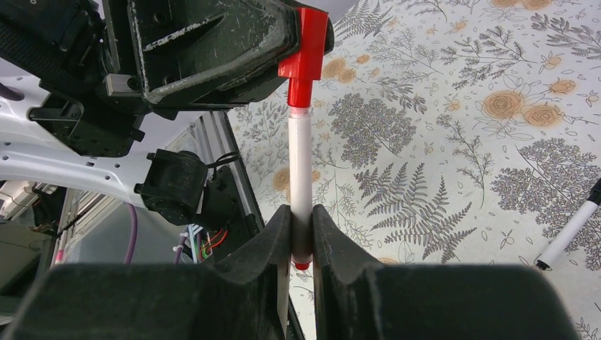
Distance of point column 61, row 86 from the lens? Answer: 22.1 cm
Distance of point column 209, row 227 from the lens? Answer: 46.6 cm
Distance of point column 390, row 156 from the lens? Answer: 39.4 cm
Distance of point column 98, row 23 from the lens? Answer: 20.4 cm
Distance of point column 105, row 142 from the lens? Answer: 26.1 cm
